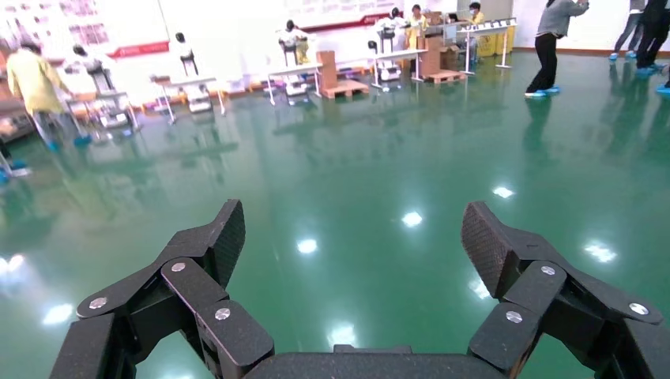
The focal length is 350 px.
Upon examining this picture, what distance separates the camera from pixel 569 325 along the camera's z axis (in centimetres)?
10.0

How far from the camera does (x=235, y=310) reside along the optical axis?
0.286 ft

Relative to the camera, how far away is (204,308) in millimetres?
88

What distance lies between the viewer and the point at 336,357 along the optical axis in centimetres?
6.9

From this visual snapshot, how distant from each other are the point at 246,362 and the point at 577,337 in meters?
0.09

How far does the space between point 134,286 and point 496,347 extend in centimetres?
9.6

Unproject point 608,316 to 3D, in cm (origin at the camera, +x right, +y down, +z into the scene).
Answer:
(7.4, 3.3, 9.2)

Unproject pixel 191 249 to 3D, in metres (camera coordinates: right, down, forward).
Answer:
(-0.048, 0.019, 0.115)

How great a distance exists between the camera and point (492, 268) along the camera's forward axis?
12.9 cm

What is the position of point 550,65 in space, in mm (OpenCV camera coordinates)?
(2409, -1443, 3822)

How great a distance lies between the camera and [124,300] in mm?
92

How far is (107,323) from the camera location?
0.275 feet

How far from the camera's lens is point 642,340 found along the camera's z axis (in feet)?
0.27

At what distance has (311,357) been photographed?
0.228 ft

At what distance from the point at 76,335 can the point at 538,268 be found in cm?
12.6
